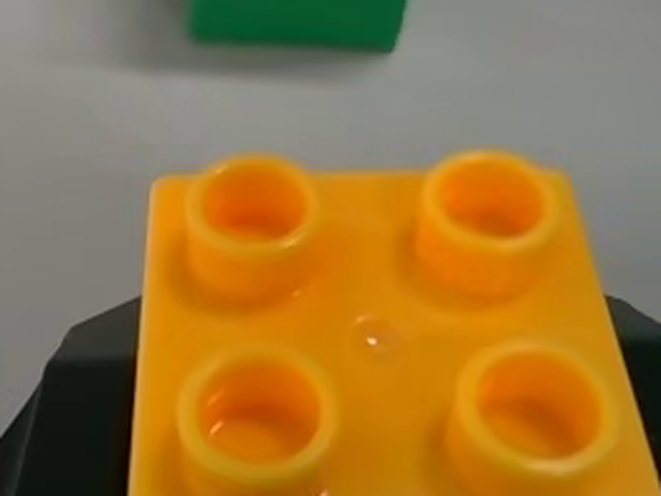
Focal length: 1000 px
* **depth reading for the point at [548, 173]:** 74 millimeters
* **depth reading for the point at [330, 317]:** 72 millimeters
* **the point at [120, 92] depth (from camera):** 141 millimeters
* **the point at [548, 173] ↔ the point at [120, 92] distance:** 83 millimeters
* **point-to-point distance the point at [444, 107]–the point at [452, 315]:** 80 millimeters
